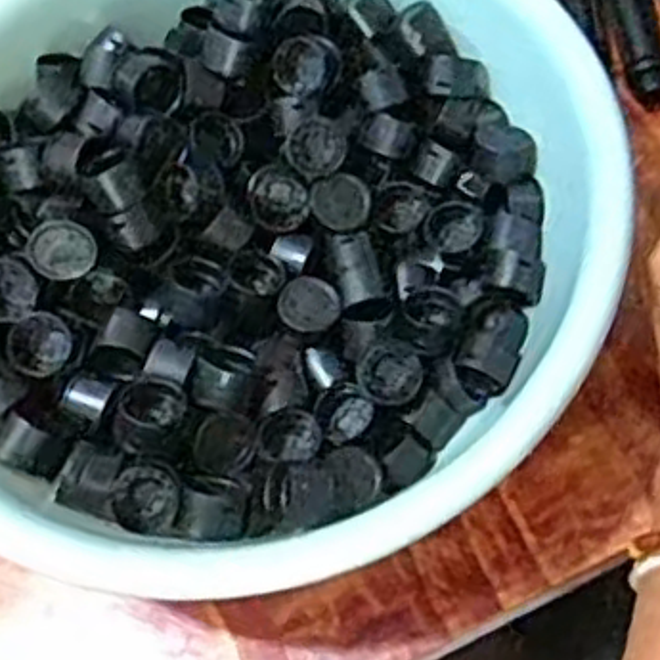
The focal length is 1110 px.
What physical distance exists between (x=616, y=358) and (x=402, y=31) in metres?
0.18

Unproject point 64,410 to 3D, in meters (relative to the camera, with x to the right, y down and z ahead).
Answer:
(-0.103, 0.031, 0.454)

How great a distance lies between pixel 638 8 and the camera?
53.0 centimetres

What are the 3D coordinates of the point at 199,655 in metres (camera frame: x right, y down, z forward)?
(-0.051, 0.130, 0.470)

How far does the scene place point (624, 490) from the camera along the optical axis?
464mm

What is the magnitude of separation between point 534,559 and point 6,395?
0.717ft

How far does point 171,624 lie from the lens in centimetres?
47.6

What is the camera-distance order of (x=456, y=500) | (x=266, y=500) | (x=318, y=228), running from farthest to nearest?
(x=318, y=228), (x=266, y=500), (x=456, y=500)

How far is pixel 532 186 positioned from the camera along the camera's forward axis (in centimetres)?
48.4

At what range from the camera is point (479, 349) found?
1.505 feet

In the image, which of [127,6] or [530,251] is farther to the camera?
[127,6]

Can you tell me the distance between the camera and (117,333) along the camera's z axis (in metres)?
0.45

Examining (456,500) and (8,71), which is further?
(8,71)

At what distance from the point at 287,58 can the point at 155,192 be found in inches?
3.25

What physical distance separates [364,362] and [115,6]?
20.4 cm

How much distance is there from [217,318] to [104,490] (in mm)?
81

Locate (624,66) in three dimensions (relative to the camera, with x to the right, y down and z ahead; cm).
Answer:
(14.3, -12.8, 52.1)

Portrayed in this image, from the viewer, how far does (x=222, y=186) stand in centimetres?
47.8

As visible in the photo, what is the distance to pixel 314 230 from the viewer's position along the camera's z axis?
479 millimetres

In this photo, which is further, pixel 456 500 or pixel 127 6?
pixel 127 6

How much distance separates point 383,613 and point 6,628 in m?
0.15

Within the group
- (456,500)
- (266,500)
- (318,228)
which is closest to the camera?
(456,500)

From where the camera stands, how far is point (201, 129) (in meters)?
0.48
